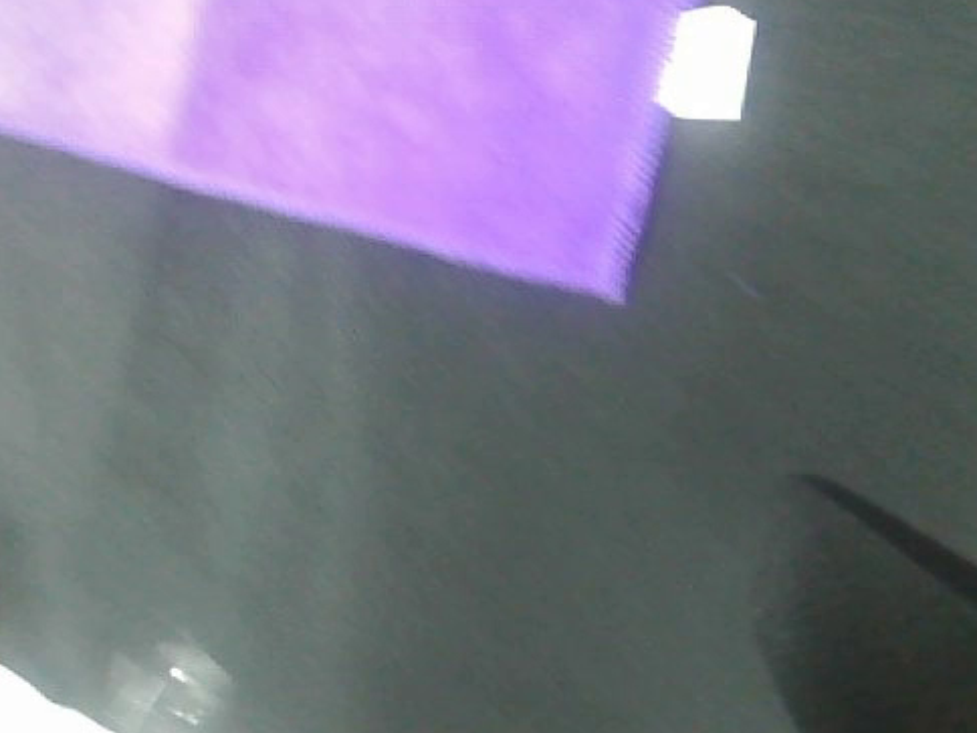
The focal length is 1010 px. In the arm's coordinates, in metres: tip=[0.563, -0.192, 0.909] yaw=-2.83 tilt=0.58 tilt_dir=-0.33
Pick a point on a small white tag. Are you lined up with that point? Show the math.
Small white tag: at (703, 77)
Where the gripper would land: (640, 400)
Gap right in the image ≈ 0.014 m
Gap up in the image ≈ 0.082 m
Image right, in the arm's axes = (cos(yaw), sin(yaw)) = (cos(-2.83), sin(-2.83)) = (-0.952, -0.307)
Image up, in the arm's axes = (-sin(yaw), cos(yaw)) = (0.307, -0.952)
Move = gap right * image right + gap up * image up = 0.014 * (-0.952, -0.307) + 0.082 * (0.307, -0.952) = (0.012, -0.082) m
Target = tip + move = (0.563, -0.192) + (0.012, -0.082) = (0.575, -0.274) m
Length of the move = sqrt(0.012^2 + (-0.082)^2) = 0.083 m
Lined up (within 0.02 m)? 0.083 >= 0.02, so no
